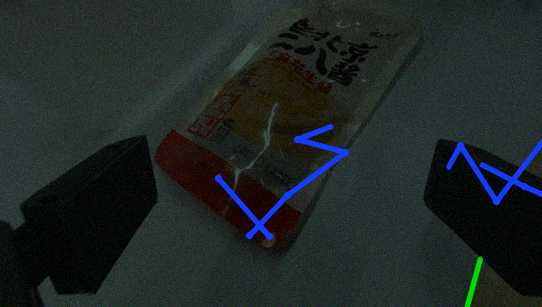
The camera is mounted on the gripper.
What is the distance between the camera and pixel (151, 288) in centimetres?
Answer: 12.9
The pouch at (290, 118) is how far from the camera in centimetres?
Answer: 14.0
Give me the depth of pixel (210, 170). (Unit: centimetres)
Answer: 13.5
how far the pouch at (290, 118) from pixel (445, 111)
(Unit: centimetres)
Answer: 8.3
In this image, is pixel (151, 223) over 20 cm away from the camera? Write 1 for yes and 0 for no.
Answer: 0
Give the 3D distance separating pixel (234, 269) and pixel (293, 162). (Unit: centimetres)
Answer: 5.6
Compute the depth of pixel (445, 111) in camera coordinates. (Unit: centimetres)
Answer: 14.6
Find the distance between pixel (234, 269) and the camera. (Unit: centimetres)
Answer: 12.7
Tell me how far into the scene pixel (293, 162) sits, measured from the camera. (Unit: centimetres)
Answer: 13.3
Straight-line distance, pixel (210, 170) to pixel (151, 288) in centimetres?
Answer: 6.1
